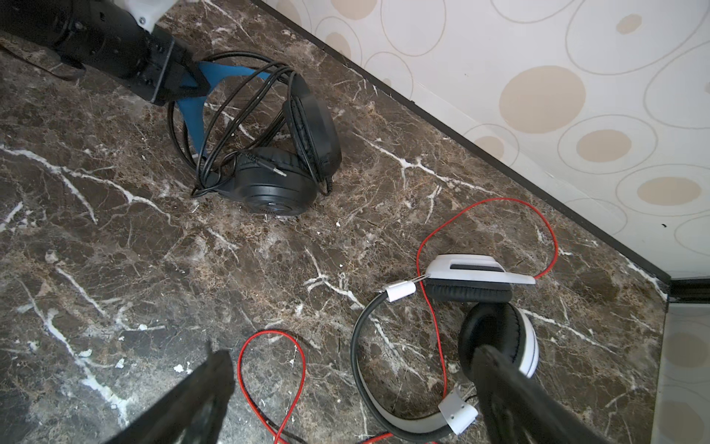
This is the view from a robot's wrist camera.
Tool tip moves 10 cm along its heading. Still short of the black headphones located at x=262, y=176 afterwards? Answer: yes
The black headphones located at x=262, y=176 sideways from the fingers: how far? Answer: left 10.1 cm
